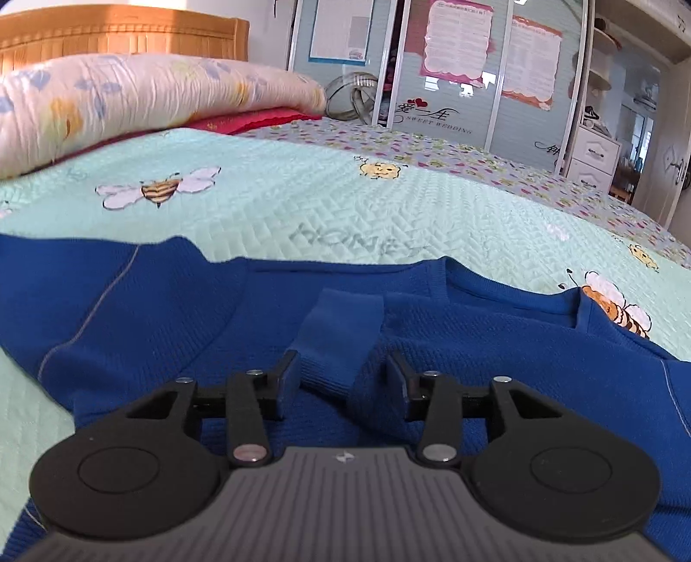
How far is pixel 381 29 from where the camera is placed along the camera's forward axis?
1.643m

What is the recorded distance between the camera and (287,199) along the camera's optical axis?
0.371m

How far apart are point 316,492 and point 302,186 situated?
409 millimetres

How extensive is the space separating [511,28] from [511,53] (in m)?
0.187

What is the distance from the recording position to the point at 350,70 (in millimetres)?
1857

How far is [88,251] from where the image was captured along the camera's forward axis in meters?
0.215

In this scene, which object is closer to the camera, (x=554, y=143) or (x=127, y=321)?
(x=127, y=321)

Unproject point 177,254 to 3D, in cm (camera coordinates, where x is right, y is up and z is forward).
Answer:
(-12.9, 2.1, 22.1)

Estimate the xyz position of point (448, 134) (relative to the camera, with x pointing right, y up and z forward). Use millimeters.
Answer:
(670, 981, 1913)

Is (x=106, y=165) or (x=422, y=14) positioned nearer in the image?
(x=106, y=165)

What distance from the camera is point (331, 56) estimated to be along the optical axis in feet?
6.016

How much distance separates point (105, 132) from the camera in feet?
1.476

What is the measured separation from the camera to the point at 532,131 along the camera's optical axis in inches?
67.68

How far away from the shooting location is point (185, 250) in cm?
22.4

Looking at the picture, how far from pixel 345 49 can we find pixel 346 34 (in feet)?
0.381

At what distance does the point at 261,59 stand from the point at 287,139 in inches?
55.71

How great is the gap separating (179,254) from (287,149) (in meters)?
0.455

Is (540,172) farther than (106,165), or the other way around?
(540,172)

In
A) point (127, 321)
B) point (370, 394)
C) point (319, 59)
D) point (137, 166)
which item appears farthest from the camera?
point (319, 59)

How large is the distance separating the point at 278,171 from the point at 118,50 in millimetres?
897

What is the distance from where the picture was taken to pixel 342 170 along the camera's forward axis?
50.6 cm

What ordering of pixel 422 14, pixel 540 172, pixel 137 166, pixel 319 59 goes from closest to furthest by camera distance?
pixel 137 166 < pixel 540 172 < pixel 422 14 < pixel 319 59

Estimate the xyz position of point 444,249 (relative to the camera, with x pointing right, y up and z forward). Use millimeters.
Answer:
(98, 33, 314)
